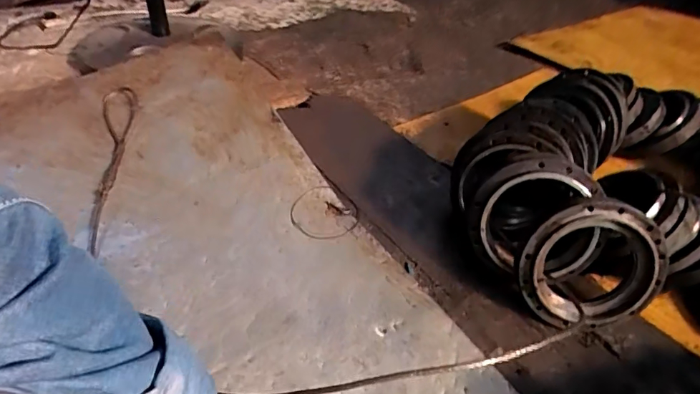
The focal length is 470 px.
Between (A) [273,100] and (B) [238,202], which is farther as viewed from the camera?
(A) [273,100]

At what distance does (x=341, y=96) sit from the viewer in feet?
3.649

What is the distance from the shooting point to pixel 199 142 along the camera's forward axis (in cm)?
87.5

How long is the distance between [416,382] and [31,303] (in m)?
0.485

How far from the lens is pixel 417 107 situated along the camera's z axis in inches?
45.09

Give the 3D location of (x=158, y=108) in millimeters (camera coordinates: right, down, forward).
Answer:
(-393, -181, 955)

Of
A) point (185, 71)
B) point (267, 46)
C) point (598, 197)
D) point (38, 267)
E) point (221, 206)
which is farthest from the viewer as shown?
point (267, 46)

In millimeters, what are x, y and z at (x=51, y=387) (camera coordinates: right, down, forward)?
(-138, 87, 214)

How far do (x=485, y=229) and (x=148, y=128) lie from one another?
66.9 centimetres

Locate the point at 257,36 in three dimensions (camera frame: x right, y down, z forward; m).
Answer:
(-0.299, -0.518, 1.499)

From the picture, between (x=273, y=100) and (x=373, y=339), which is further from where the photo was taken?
(x=273, y=100)

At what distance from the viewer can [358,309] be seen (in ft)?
2.199

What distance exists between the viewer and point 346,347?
63.1 centimetres

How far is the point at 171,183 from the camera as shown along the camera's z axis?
0.822 metres

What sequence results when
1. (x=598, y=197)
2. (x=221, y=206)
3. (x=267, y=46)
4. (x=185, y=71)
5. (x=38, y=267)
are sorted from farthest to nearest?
1. (x=267, y=46)
2. (x=185, y=71)
3. (x=221, y=206)
4. (x=598, y=197)
5. (x=38, y=267)

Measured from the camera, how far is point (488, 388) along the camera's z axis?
22.98 inches

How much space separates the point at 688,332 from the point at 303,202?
63.5 centimetres

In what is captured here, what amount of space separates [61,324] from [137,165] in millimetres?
690

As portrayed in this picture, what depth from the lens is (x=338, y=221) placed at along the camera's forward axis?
791 millimetres

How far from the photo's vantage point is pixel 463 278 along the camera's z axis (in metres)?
0.725

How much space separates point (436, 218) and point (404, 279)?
0.180 m

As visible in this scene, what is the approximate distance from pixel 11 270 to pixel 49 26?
1.640 m
